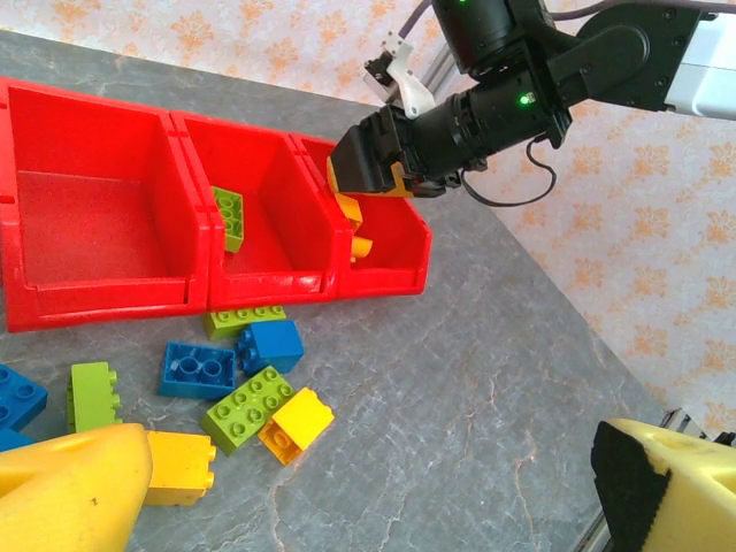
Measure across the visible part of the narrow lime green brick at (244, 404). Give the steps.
Real span ≈ 3.1 cm
Edge pixels: (234, 392), (263, 427)
Apparent span = √((263 - 234)² + (427 - 392)²) = 45 px
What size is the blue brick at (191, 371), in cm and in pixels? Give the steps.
Real span ≈ 4.9 cm
Edge pixels: (163, 367), (234, 377)
Apparent span = √((234 - 163)² + (377 - 367)²) = 72 px
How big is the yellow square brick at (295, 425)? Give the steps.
Real span ≈ 4.8 cm
Edge pixels: (270, 449), (320, 402)
Apparent span = √((320 - 270)² + (449 - 402)²) = 69 px
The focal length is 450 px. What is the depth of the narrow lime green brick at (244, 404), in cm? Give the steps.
Depth = focal length · real span / apparent span = 450 · 3.1 / 45 = 31.0 cm
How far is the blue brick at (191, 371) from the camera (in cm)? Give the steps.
Depth = focal length · real span / apparent span = 450 · 4.9 / 72 = 30.6 cm
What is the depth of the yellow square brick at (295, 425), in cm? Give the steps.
Depth = focal length · real span / apparent span = 450 · 4.8 / 69 = 31.3 cm
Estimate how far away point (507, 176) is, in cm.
85.3
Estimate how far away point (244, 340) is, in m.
0.345
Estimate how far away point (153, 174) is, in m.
0.390
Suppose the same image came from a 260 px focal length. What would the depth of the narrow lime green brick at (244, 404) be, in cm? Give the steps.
Depth = focal length · real span / apparent span = 260 · 3.1 / 45 = 17.9 cm
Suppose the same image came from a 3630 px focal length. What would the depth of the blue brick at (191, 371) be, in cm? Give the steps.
Depth = focal length · real span / apparent span = 3630 · 4.9 / 72 = 247.0 cm
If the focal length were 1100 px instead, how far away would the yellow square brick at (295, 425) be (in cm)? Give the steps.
Depth = focal length · real span / apparent span = 1100 · 4.8 / 69 = 76.5 cm
